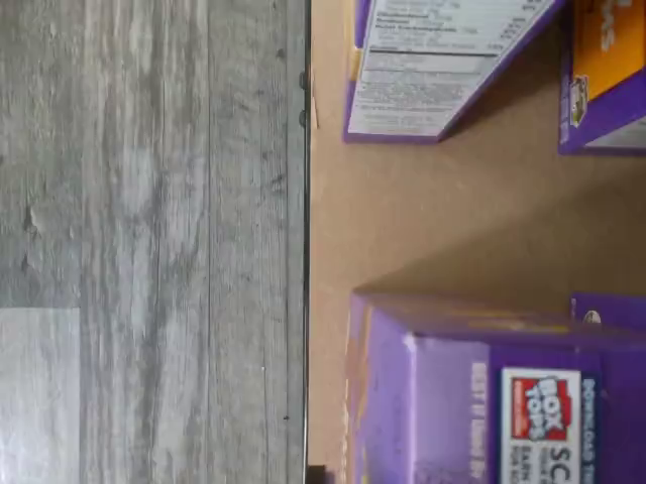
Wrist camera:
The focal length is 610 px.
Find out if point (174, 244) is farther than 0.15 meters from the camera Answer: Yes.
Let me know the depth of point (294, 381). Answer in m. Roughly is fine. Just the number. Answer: 0.37
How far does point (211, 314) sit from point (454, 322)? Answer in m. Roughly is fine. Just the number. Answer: 0.26
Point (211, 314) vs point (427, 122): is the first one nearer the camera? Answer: No.
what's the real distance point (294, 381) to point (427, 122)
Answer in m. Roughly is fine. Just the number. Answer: 0.18
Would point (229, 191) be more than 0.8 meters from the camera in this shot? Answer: No.
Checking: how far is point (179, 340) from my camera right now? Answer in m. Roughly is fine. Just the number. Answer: 0.36
